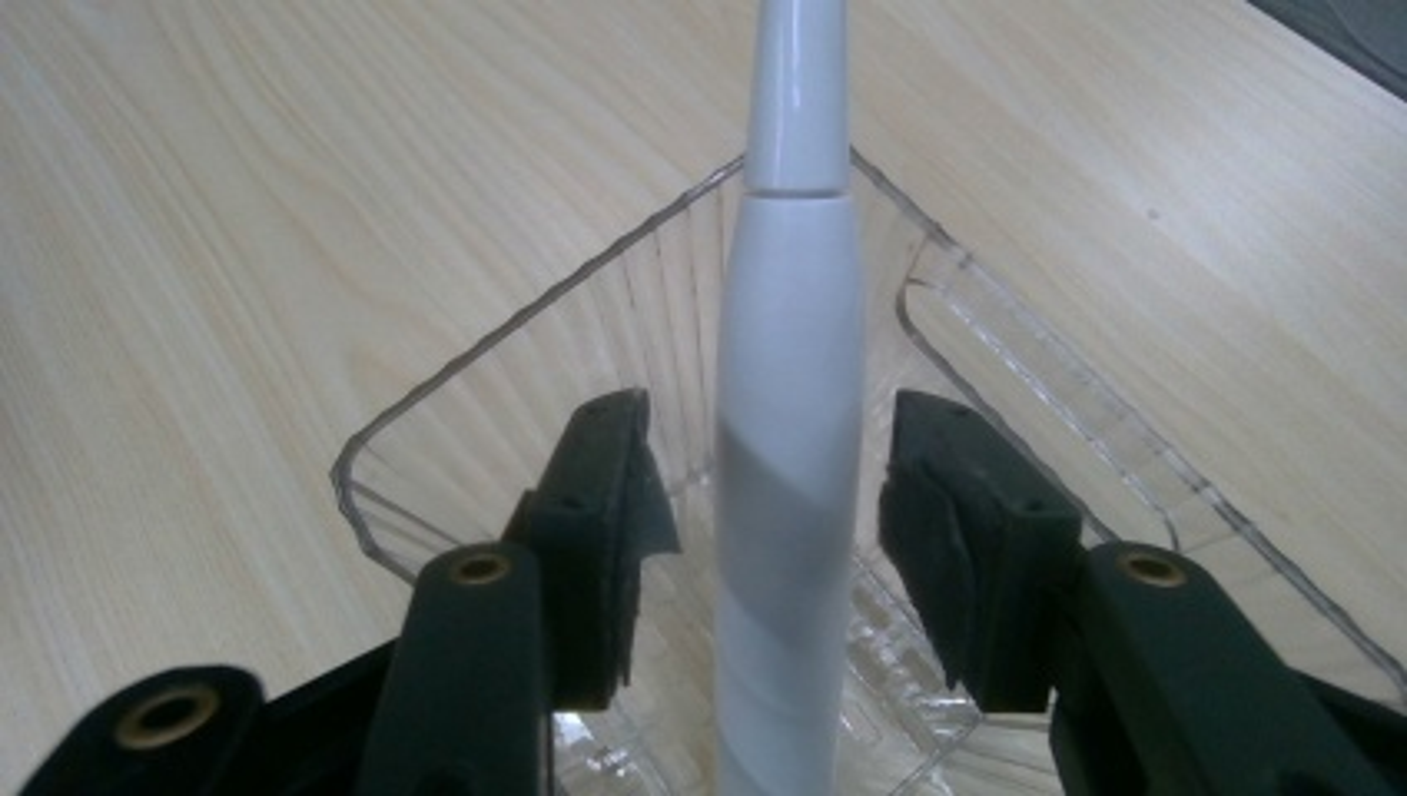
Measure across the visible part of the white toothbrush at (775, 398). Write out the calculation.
Actual size ≈ 1.8 cm
Opposite edges: (718, 398), (861, 398)
Apparent size = 861 − 718 = 143 px
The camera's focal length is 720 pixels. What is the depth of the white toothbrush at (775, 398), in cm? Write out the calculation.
Distance from the camera = focal length × actual size ÷ apparent size = 720 × 1.8 ÷ 143 = 9.1 cm
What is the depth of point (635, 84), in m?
0.269
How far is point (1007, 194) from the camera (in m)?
0.251
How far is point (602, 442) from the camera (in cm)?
8.7
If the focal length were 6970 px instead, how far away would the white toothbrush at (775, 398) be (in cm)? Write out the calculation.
Distance from the camera = focal length × actual size ÷ apparent size = 6970 × 1.8 ÷ 143 = 87.7 cm
